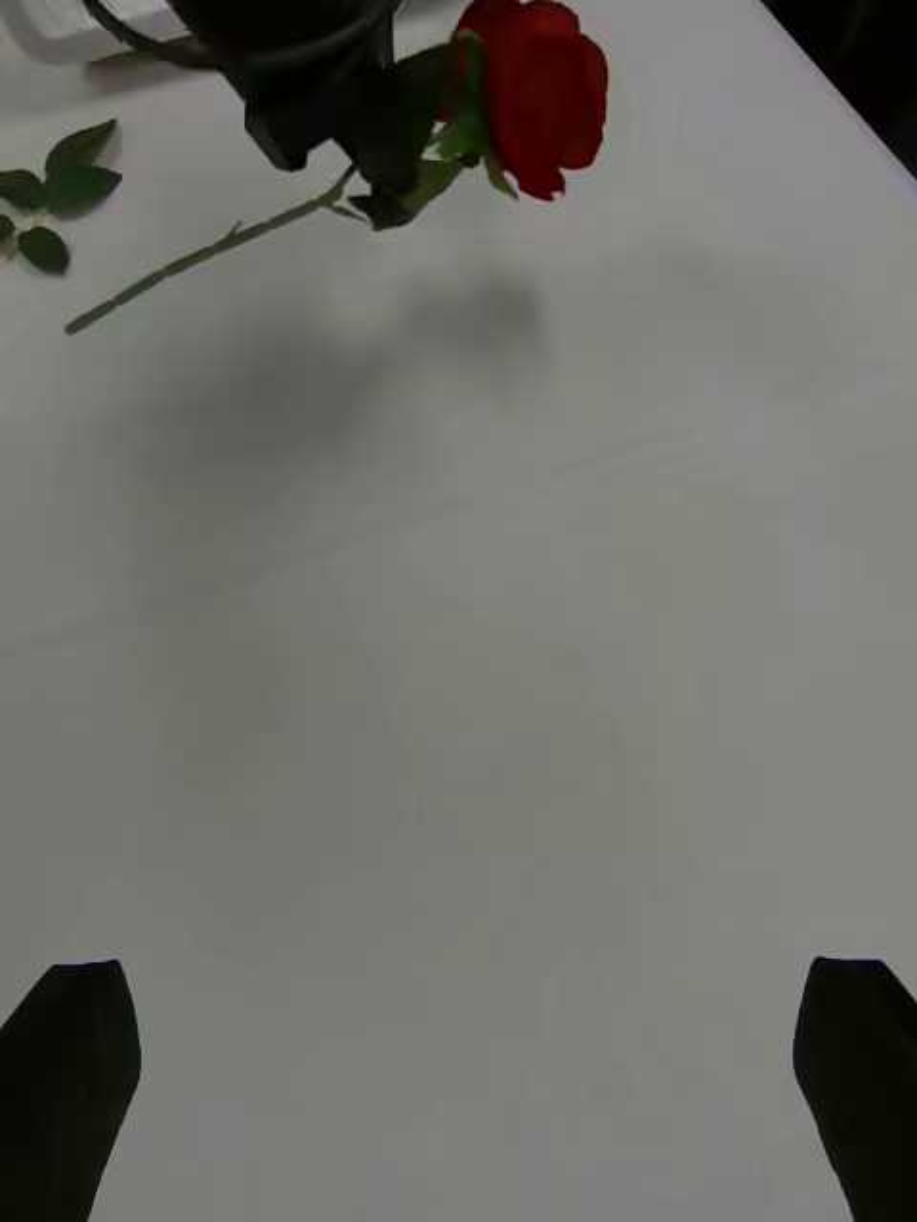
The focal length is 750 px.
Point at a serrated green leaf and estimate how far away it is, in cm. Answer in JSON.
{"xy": [85, 146], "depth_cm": 54.8}
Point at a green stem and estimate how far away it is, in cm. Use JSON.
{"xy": [333, 193], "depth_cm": 51.3}
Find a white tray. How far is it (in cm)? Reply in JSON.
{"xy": [52, 31], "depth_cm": 54.2}
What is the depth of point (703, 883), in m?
0.331
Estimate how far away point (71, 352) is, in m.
0.476
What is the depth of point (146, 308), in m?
0.486
